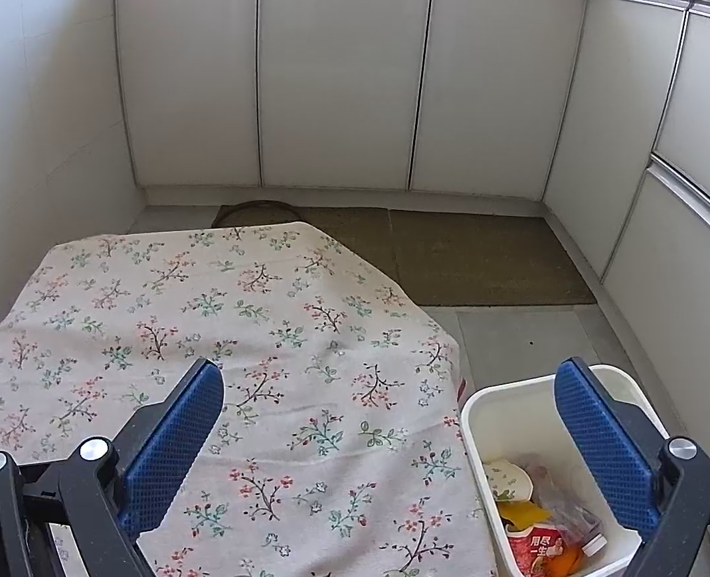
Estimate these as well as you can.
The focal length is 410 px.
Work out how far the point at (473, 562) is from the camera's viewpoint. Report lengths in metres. That's 0.258 m.
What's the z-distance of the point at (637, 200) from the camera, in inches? It's 25.7 in away.
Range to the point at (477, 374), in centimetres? The point at (477, 374) sits about 73.2 cm away.
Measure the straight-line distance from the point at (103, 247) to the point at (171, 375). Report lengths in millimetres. About 272 mm apart.
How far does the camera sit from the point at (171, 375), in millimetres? Somewhere near 392 mm.
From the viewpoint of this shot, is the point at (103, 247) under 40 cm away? no
